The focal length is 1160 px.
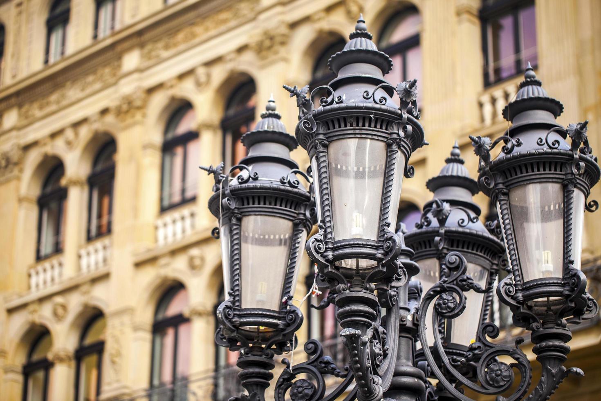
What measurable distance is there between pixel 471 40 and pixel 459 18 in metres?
0.42

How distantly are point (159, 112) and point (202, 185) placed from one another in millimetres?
2278

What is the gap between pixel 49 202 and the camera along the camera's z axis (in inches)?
953

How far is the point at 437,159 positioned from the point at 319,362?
11.1m

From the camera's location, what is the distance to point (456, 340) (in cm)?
725

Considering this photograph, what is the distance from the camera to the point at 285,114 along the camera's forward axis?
19.5m

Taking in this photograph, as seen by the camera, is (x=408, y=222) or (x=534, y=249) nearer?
(x=534, y=249)

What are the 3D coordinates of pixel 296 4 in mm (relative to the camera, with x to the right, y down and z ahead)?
(-67, -3406, 20219)

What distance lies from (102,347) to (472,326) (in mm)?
15121

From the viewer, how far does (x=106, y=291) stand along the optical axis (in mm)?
21531

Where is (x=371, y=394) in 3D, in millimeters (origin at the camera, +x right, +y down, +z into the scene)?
(320, 870, 5227)

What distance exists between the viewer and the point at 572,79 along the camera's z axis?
15727 mm

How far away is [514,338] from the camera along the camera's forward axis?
46.6 ft

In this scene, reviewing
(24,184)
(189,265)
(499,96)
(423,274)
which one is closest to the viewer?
(423,274)

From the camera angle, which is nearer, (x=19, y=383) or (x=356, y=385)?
(x=356, y=385)

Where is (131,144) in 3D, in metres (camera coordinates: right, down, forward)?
(-3.22, -1.07, 22.11)

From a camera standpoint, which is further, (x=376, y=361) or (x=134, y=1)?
(x=134, y=1)

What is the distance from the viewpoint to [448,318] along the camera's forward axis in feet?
20.6

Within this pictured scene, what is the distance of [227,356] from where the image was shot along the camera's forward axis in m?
19.4

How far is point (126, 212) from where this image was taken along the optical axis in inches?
850

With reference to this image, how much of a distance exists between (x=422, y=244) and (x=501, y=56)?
10.5m

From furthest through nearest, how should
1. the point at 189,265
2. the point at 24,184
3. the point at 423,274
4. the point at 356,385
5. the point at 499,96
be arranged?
the point at 24,184 > the point at 189,265 > the point at 499,96 > the point at 423,274 > the point at 356,385

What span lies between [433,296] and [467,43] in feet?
38.5
